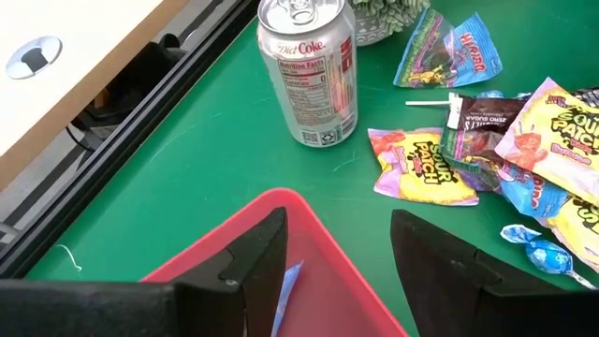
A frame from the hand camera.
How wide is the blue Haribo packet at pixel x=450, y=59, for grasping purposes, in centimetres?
That'd be about 8.0 cm.
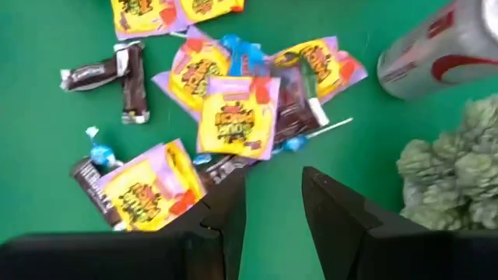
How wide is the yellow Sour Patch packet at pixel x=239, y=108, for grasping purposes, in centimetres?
That'd be about 7.1 cm.
